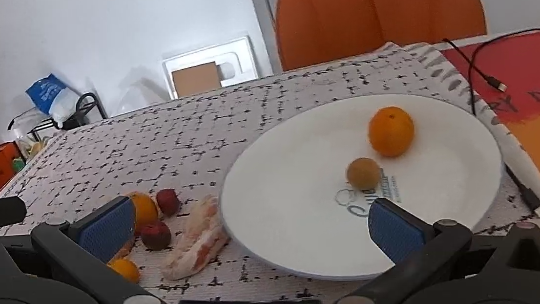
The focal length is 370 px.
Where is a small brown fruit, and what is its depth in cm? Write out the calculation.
Position in the image: (362, 173)
Endpoints: (346, 168), (381, 179)
Apparent size = sqrt((381 - 346)**2 + (179 - 168)**2) = 37 px
Physical size ~ 2.8 cm
Depth = focal length * physical size / apparent size = 370 * 2.8 / 37 = 28.0 cm
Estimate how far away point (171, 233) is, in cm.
28.8
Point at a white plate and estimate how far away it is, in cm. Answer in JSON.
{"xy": [288, 209], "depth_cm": 27.3}
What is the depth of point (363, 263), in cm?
20.4
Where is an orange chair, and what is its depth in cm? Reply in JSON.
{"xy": [377, 5], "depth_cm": 76.7}
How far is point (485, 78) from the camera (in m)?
0.357
